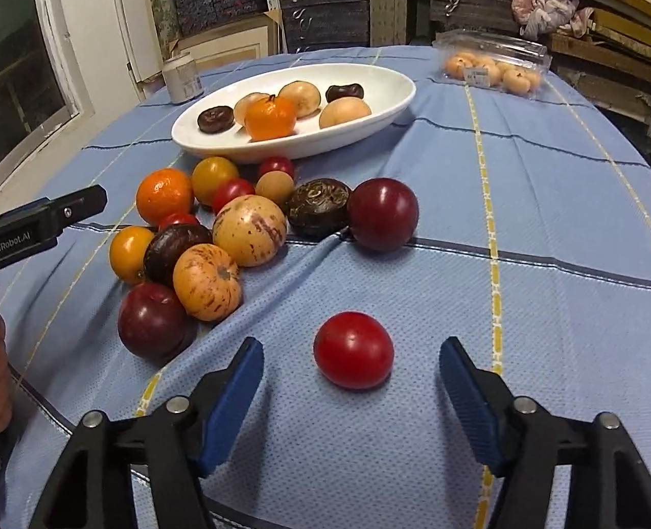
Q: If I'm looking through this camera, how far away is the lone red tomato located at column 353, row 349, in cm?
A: 11.6 centimetres
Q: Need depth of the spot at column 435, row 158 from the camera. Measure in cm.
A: 23.8 centimetres
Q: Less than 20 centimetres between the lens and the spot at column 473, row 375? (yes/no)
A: Yes
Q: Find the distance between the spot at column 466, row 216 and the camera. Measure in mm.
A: 190 millimetres
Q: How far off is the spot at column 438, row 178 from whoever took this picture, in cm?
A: 22.1 centimetres
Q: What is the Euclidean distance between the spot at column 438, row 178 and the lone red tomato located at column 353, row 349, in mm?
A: 162 millimetres
